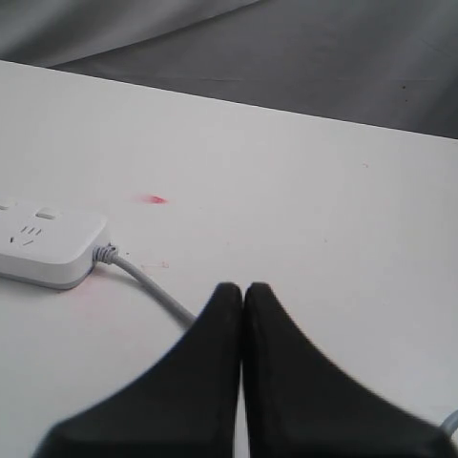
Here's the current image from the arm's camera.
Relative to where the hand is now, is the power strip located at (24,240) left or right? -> left
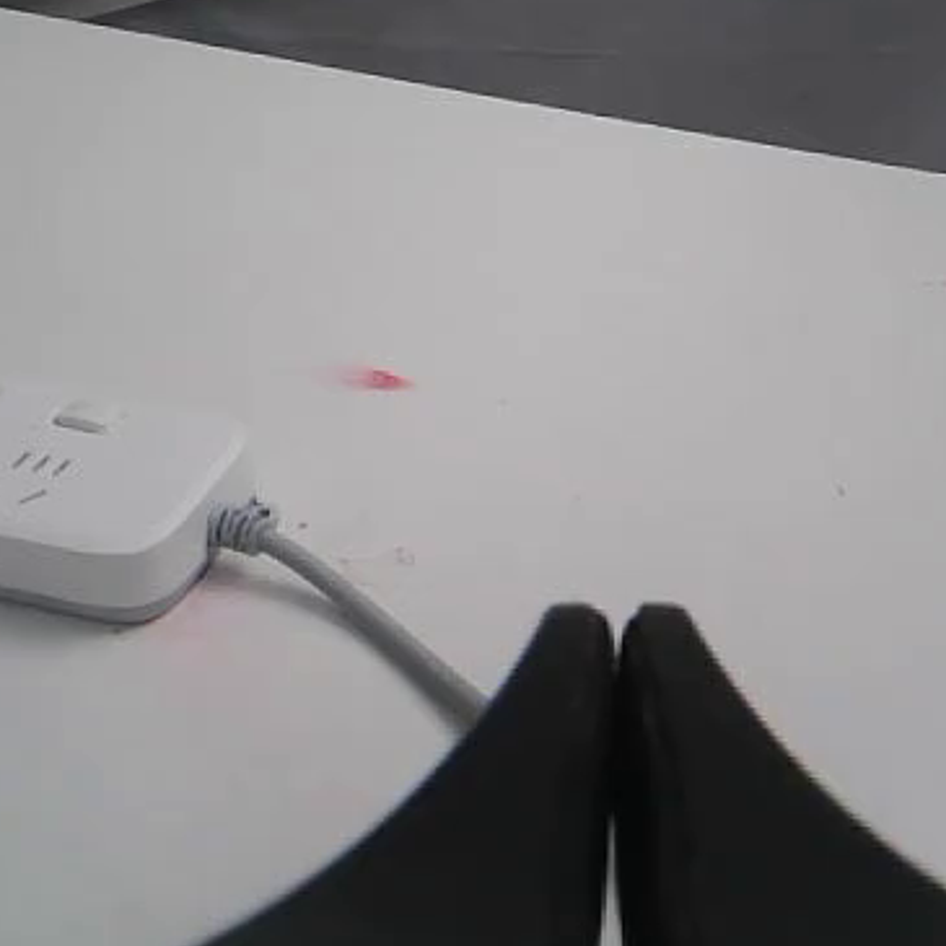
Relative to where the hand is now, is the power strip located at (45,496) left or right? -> left
